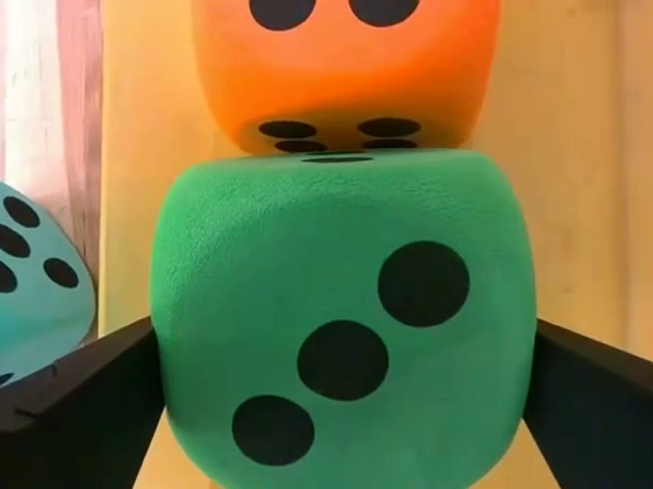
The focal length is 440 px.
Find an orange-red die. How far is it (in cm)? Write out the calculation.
Location: (336, 75)
Edge pixels: (200, 76), (487, 76)
Size in pixels = 487 - 200 = 287 px
Physical size ≈ 7.2 cm
Distance from the camera = focal length × physical size / size in pixels = 440 × 7.2 / 287 = 11.0 cm
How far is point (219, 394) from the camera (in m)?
0.086
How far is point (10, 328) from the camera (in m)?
0.148
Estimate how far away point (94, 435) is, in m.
0.070
